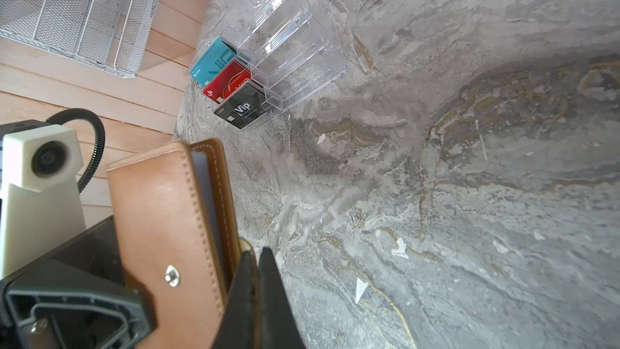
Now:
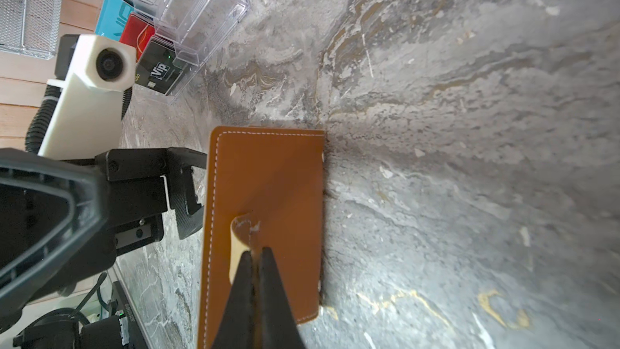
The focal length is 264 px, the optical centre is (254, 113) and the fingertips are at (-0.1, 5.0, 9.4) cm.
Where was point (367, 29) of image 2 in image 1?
[482, 117]
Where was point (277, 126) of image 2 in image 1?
[373, 182]
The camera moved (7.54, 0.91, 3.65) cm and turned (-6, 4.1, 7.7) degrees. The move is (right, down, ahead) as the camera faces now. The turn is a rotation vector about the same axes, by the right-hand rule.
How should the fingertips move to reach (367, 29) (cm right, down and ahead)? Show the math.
Match in image 1: (482, 117)
Lens distortion: small
With the camera's turn undone = (482, 117) rotated by (6, -4.1, -7.7) degrees = (450, 62)
Disparity in x = 450 - 367 = 83 px
Pixels from centre = 450 - 254 = 196 px
Depth = (focal length · move right - pixels from centre · move ahead) / disparity = (264 · 7.54 - 196 · 3.65) / 83 = (1990.56 - 715.4) / 83 = 1275.16 / 83 = 15.4 cm
Right of the camera ≈ 6.7 cm
Down from the camera ≈ -4.6 cm
From the fingertips = (right, down, depth) - fingertips = (6.7, -4.6, 15.4) - (-0.1, 5.0, 9.4) = (6.8, -9.6, 6.0) cm
Would the fingertips close on that exact spot? no
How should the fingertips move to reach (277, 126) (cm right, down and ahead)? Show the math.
Match in image 1: (373, 182)
Lens distortion: small
With the camera's turn undone = (373, 182) rotated by (6, -4.1, -7.7) degrees = (355, 137)
Disparity in x = 355 - 277 = 78 px
Pixels from centre = 355 - 254 = 101 px
Depth = (focal length · move right - pixels from centre · move ahead) / disparity = (264 · 7.54 - 101 · 3.65) / 78 = (1990.56 - 368.65) / 78 = 1621.91 / 78 = 20.8 cm
Right of the camera = (x - centre x) · depth / focal length = (277 - 254) · 20.8 / 264 = 1.8 cm
Down from the camera = (y - centre y) · depth / focal length = (126 - 113) · 20.8 / 264 = 1.0 cm
From the fingertips = (right, down, depth) - fingertips = (1.8, 1.0, 20.8) - (-0.1, 5.0, 9.4) = (1.9, -4.0, 11.4) cm
Would the fingertips close on that exact spot? no
